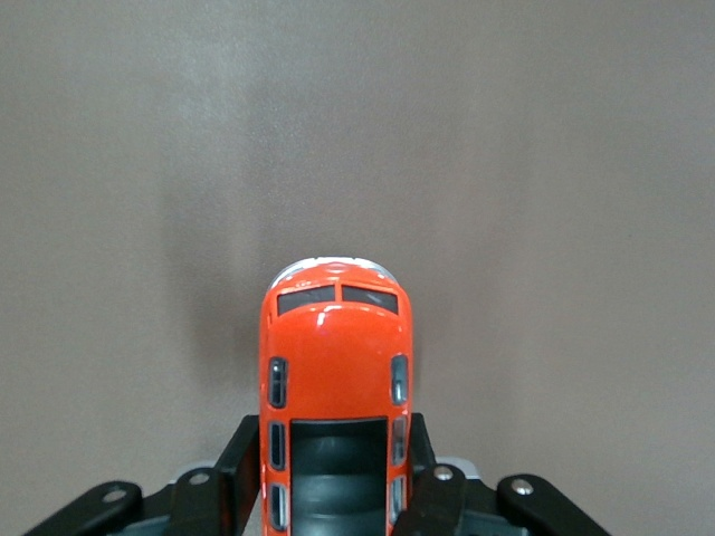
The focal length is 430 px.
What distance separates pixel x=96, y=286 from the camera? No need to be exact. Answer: 161 mm or so.
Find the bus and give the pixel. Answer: x=336, y=336
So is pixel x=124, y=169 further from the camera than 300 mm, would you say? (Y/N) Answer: N.
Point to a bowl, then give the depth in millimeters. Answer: I can't find the bowl in this picture.
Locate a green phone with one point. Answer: I can't answer that: there isn't a green phone in the photo.
